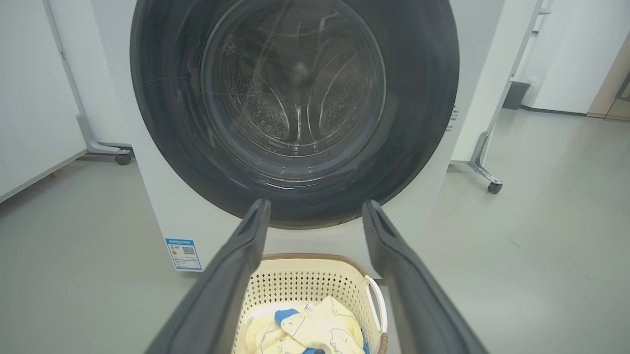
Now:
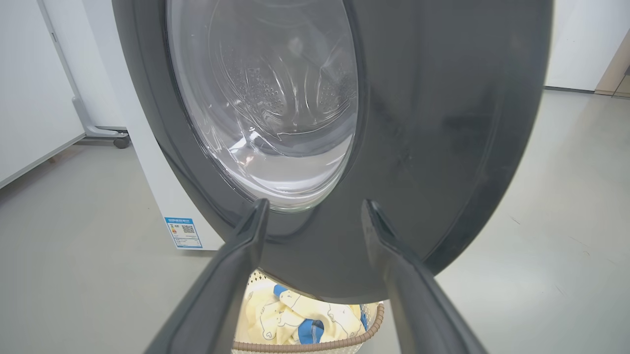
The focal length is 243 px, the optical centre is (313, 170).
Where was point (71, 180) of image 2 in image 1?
[70, 196]
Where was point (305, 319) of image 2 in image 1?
[307, 348]
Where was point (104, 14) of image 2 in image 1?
[120, 43]
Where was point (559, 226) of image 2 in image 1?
[559, 250]
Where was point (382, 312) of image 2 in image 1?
[385, 342]
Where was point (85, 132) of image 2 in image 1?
[88, 147]
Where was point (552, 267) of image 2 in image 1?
[554, 293]
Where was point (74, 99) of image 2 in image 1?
[78, 115]
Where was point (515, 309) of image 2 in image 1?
[518, 337]
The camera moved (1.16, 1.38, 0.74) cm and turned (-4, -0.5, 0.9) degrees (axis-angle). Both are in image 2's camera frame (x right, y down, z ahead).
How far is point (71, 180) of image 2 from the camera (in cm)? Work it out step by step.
Same point in image 1: (70, 196)
Lens distortion: too large to triangulate
Depth by eye ≈ 89.1 cm
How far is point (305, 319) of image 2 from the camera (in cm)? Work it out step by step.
Same point in image 1: (307, 348)
Lens distortion: small
With the camera's turn undone = (307, 348) rotated by (4, 0.5, -0.9) degrees = (312, 323)
Parallax in x = 312 - 305 = 7 px, too small to triangulate
Depth by eye ≈ 40.9 cm
